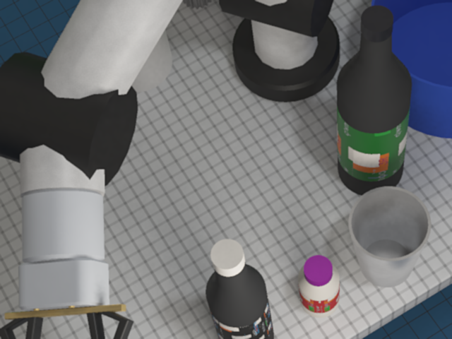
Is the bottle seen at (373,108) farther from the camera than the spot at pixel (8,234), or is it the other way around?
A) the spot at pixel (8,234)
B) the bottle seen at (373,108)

A

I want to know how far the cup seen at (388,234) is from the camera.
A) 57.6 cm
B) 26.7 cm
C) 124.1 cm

C

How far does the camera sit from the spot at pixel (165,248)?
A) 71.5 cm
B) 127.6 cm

B

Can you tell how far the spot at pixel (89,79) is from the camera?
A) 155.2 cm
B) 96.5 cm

B

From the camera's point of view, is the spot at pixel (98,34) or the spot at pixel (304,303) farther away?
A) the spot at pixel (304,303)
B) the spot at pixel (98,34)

A

